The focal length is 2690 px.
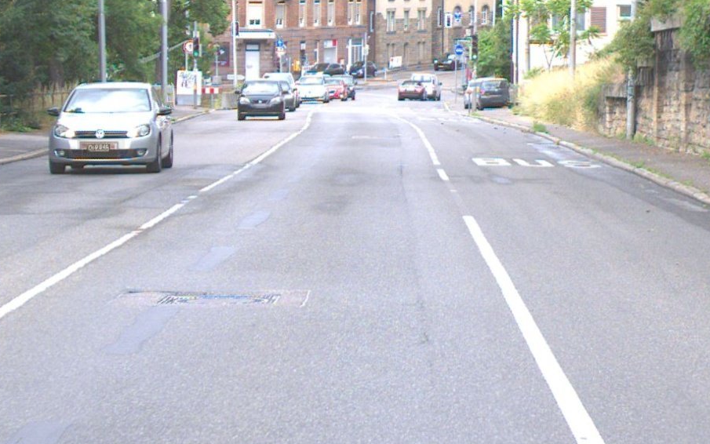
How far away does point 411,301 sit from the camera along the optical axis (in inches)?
704

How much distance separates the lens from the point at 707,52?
5068 centimetres

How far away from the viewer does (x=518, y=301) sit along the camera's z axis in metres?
18.1

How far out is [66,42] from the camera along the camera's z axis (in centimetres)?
7133

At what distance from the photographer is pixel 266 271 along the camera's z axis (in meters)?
20.6

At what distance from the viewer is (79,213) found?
2948cm

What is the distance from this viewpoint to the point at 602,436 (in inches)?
452

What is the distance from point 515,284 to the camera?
19498 mm

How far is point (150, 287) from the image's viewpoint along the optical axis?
19.0m
